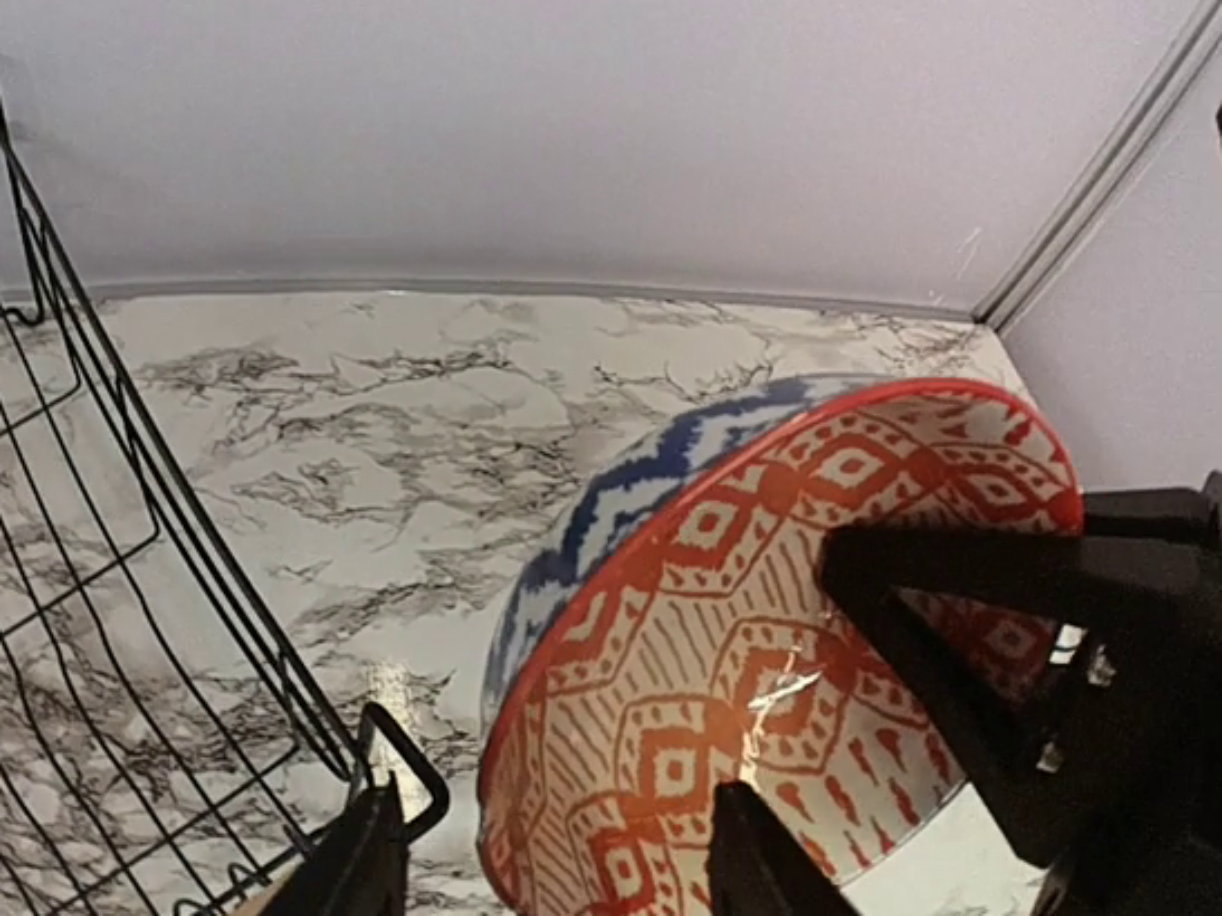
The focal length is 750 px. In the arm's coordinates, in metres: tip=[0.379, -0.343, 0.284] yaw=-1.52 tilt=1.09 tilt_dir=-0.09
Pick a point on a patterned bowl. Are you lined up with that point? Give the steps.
Patterned bowl: at (673, 657)
Where the gripper would land if lowered straight down: (530, 833)
Gap right in the image ≈ 0.034 m
Gap up in the image ≈ 0.038 m
Image right, in the arm's axes = (cos(yaw), sin(yaw)) = (cos(-1.52), sin(-1.52)) = (0.051, -0.999)
Image up, in the arm's axes = (-sin(yaw), cos(yaw)) = (0.999, 0.051)
Move = gap right * image right + gap up * image up = 0.034 * (0.051, -0.999) + 0.038 * (0.999, 0.051) = (0.040, -0.032) m
Goal = tip + move = (0.379, -0.343) + (0.040, -0.032) = (0.419, -0.375) m
Distance to move = sqrt(0.040^2 + (-0.032)^2) = 0.051 m
Lined up (within 0.02 m)? 0.051 >= 0.02, so no
